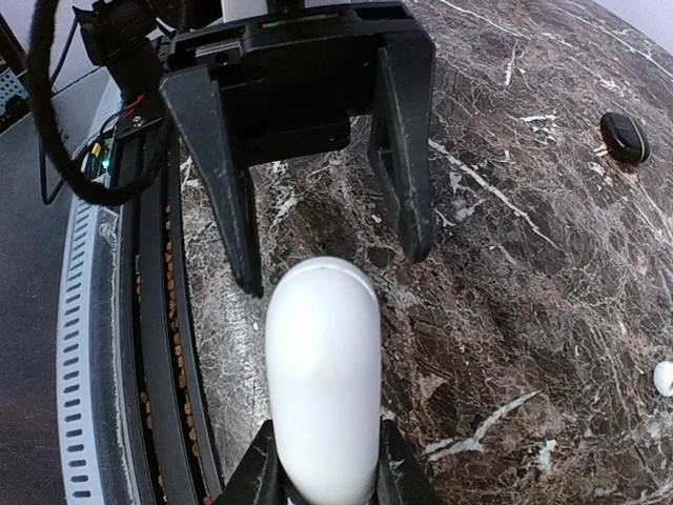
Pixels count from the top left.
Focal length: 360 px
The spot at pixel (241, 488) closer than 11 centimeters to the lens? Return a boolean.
true
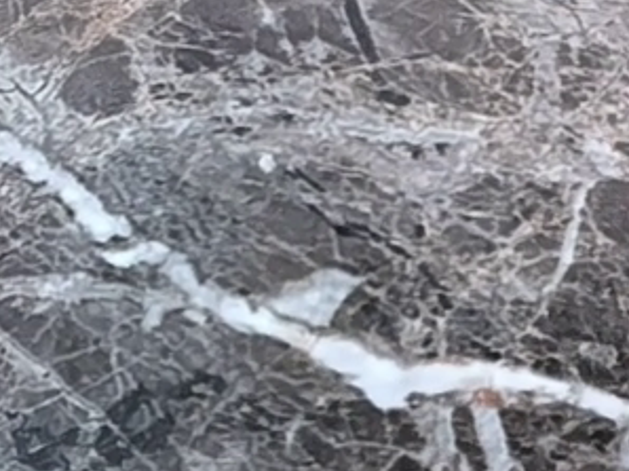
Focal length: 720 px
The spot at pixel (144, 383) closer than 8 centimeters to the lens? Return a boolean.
false
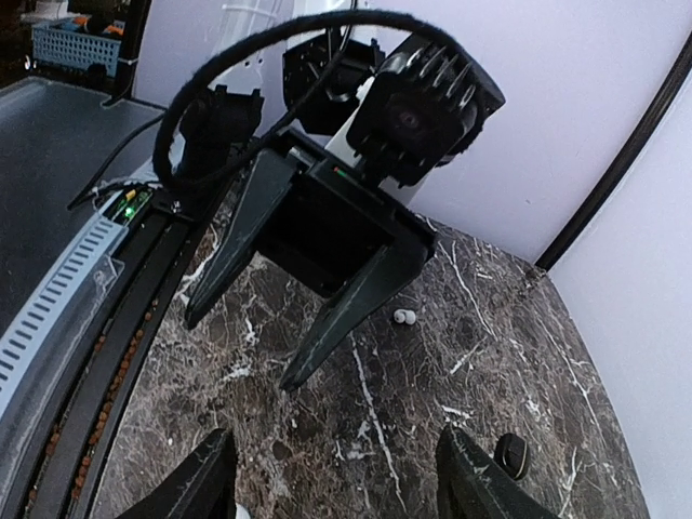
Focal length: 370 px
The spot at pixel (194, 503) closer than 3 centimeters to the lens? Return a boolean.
false
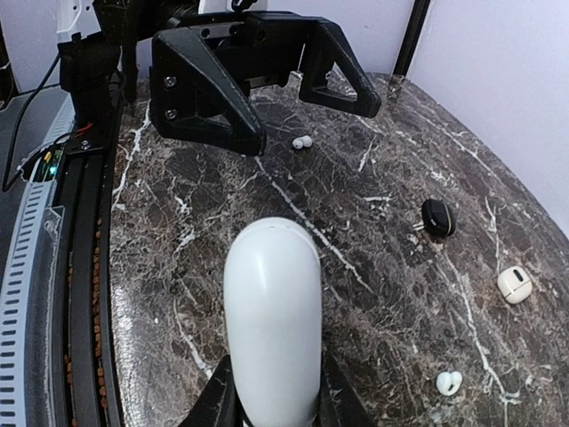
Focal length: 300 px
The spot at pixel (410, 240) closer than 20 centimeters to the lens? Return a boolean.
false
